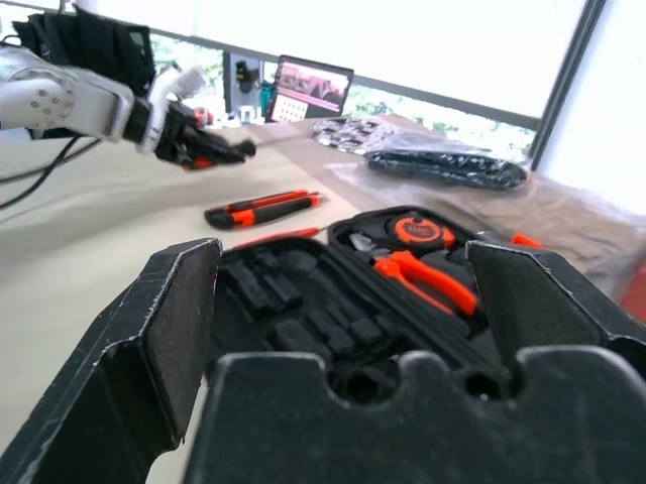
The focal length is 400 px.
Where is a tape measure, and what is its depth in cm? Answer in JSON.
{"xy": [411, 229], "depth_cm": 44.0}
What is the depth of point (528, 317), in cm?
7.6
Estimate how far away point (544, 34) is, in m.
0.848
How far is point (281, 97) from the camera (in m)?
1.233
